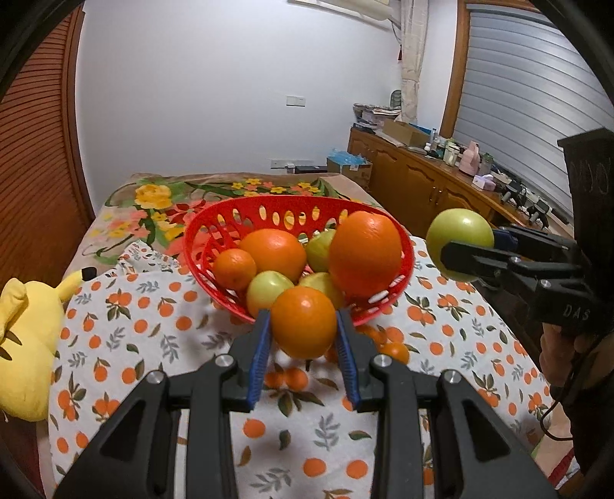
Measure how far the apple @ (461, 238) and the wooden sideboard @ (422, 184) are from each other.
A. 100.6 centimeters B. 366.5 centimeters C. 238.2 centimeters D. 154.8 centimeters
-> D
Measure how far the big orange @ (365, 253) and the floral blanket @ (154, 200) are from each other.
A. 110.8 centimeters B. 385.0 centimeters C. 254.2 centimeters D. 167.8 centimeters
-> A
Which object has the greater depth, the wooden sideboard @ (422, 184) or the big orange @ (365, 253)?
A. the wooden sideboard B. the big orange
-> A
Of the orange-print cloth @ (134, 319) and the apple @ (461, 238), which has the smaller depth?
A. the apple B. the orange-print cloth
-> A
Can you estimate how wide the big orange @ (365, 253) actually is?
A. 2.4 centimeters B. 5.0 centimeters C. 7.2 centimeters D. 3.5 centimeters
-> C
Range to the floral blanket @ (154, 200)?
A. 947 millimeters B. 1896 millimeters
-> A
